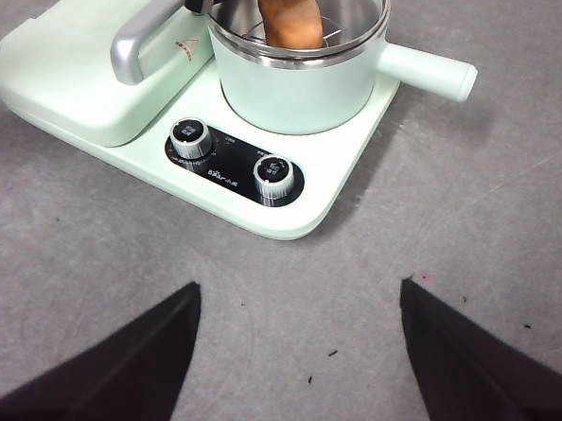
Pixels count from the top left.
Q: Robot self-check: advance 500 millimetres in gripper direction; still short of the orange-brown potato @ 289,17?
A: Nope.
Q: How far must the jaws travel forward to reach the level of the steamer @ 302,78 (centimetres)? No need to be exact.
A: 24
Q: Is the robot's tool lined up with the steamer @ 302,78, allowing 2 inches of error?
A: Yep.
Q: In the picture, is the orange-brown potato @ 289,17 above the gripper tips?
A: Yep.
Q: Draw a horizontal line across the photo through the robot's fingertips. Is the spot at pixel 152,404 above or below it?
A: Below.
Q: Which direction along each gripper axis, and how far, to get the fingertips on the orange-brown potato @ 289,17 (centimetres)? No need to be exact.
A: 1 to the left, 8 up, 28 forward
